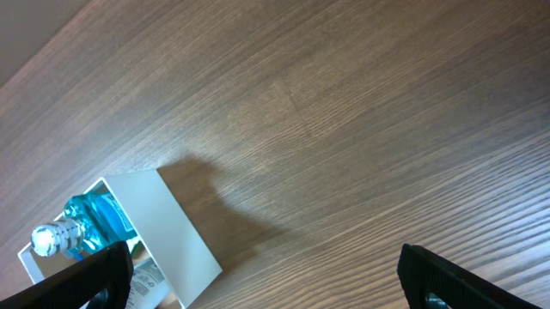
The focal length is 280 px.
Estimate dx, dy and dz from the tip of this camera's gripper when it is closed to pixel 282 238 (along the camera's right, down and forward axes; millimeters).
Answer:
(14, 82, 291)

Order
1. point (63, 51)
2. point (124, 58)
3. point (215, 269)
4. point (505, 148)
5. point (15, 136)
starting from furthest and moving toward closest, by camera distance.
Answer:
point (15, 136) → point (63, 51) → point (124, 58) → point (215, 269) → point (505, 148)

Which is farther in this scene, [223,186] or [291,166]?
[223,186]

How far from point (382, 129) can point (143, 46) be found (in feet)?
1.216

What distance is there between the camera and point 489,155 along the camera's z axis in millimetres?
319

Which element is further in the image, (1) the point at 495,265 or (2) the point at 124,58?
(2) the point at 124,58

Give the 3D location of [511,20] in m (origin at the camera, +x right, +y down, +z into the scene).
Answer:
(0.266, -0.149, 0.308)

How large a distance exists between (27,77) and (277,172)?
0.481 meters

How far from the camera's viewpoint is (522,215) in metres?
0.313

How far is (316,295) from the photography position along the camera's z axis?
37.7 centimetres

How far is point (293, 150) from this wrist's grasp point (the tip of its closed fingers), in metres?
0.286

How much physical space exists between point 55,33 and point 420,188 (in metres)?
0.615

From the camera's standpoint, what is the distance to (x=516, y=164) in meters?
0.313

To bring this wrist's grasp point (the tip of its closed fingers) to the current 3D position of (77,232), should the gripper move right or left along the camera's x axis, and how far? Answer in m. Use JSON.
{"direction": "left", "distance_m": 0.200}

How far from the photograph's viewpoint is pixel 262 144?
0.387 m

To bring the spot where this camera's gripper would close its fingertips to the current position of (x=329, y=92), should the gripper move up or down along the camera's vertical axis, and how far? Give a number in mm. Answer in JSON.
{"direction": "up", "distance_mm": 114}

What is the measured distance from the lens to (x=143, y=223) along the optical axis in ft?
1.100

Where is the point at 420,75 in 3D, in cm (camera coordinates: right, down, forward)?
(17.8, -9.3, 33.3)

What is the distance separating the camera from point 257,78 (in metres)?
0.385

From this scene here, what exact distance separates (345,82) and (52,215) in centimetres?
53.9

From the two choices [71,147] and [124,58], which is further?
[71,147]

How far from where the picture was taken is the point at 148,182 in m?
0.392

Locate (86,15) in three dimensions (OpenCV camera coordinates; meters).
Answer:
(-0.305, -0.227, 0.452)

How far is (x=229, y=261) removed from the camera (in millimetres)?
406

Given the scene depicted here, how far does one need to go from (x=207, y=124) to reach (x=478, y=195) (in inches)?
14.08

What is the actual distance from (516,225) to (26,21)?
0.724 metres

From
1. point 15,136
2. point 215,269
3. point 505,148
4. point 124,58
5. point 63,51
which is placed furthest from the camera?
point 15,136
